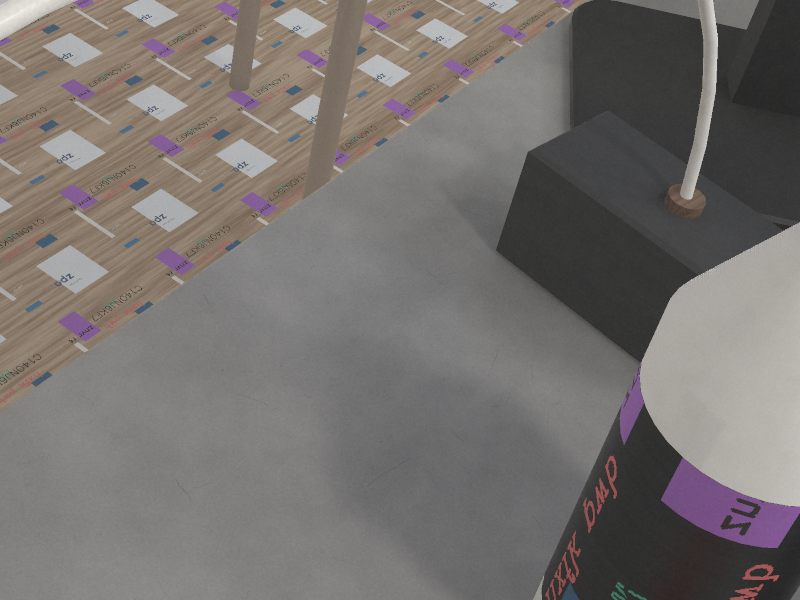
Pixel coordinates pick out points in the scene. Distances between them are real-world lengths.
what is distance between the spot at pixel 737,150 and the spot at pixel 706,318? About 13.2 in
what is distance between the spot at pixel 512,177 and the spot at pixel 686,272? About 5.3 in
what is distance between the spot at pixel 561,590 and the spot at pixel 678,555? About 2.3 in
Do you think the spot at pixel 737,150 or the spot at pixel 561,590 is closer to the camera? The spot at pixel 561,590
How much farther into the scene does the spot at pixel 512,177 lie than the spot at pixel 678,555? About 10.0 in
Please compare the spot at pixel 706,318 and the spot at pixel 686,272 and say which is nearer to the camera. The spot at pixel 706,318
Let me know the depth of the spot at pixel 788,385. About 13.2 in
